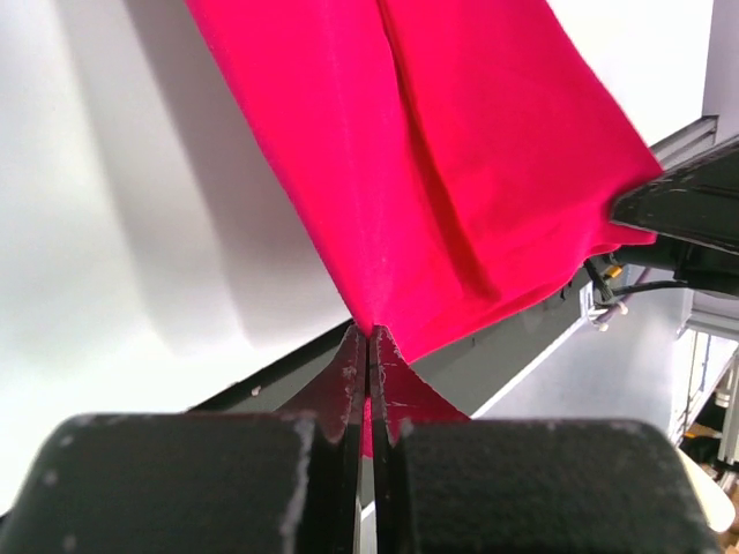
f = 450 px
Along the camera's viewing axis, the surface at x=57, y=241 is 6.3 in out.
The distance from the camera to the surface at x=591, y=203 is 8.9 in.
The image puts the surface at x=567, y=209 at a depth of 8.9 in.
